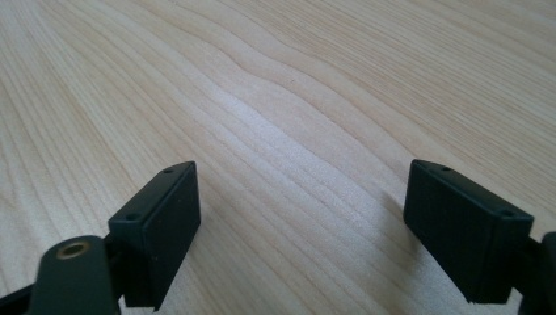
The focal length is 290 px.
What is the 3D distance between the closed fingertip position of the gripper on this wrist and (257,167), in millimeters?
17

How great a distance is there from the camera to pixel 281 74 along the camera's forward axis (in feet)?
0.455

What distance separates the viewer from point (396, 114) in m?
0.127

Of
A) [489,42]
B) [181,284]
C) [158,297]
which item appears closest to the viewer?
[158,297]

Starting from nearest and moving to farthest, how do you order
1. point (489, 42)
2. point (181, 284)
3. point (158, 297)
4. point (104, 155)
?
point (158, 297) < point (181, 284) < point (104, 155) < point (489, 42)

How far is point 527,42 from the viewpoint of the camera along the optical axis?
0.150 meters

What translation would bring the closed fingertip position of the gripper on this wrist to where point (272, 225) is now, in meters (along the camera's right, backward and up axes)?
(-0.011, 0.010, -0.018)

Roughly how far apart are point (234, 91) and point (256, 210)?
5.9 centimetres

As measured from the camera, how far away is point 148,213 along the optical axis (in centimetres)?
6.2

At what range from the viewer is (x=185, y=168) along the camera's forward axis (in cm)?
8.3

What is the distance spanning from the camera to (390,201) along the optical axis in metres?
0.106

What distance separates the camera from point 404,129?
12.3 centimetres

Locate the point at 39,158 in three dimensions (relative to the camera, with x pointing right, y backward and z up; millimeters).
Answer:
(-96, -115, 0)

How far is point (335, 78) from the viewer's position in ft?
0.451

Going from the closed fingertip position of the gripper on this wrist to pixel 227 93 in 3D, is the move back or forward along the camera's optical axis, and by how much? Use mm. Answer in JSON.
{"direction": "forward", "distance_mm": 20}

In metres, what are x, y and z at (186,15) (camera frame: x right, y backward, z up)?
(-0.052, -0.161, 0.081)

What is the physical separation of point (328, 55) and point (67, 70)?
130mm

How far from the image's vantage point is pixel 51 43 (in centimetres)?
14.9

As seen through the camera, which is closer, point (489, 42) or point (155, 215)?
point (155, 215)

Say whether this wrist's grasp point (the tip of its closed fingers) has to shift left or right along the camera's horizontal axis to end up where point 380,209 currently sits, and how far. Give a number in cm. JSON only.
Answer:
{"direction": "right", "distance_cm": 2.9}

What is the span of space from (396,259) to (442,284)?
0.051ft

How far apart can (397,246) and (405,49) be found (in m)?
0.103

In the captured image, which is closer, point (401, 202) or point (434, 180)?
point (434, 180)

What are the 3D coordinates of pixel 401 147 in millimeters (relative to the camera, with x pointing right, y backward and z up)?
(52, -118, 4)

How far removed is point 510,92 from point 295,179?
11.2 centimetres

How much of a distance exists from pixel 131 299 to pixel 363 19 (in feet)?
0.550

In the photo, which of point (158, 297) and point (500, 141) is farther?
point (500, 141)
